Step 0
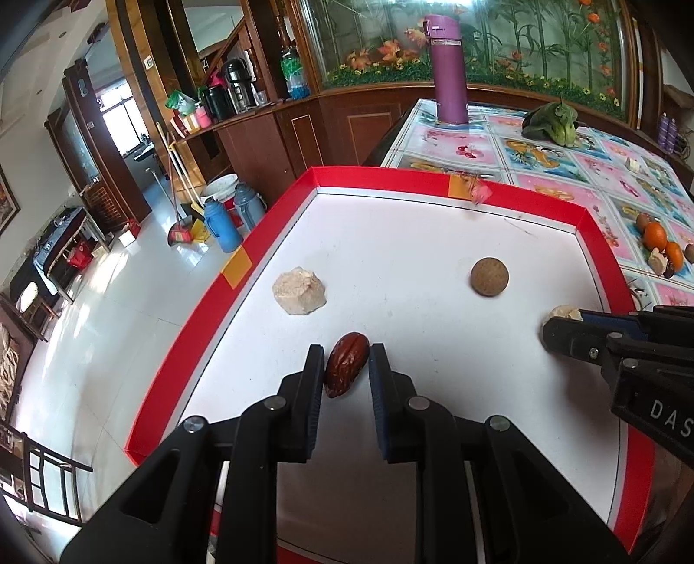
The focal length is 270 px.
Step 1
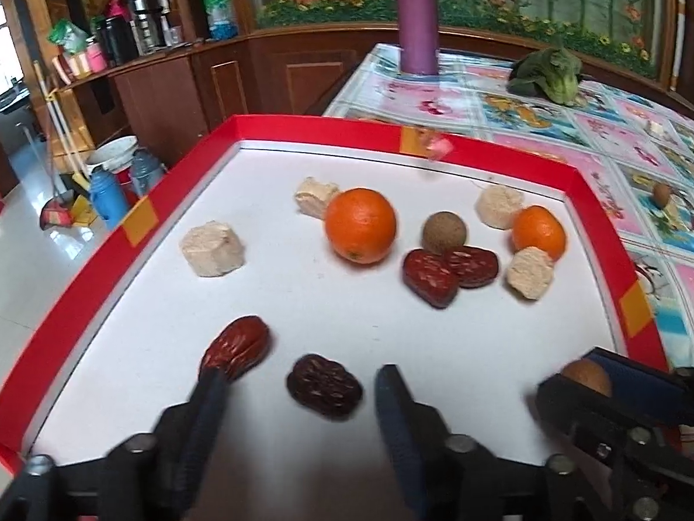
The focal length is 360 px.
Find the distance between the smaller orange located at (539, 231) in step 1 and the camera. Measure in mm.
147 millimeters

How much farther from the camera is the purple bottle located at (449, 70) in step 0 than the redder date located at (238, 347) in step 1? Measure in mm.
200 millimeters

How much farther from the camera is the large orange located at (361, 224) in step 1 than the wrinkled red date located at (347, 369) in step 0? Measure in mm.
33 millimeters

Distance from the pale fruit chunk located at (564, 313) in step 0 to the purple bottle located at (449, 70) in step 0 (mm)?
458 millimeters

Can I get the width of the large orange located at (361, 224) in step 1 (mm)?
32 millimeters

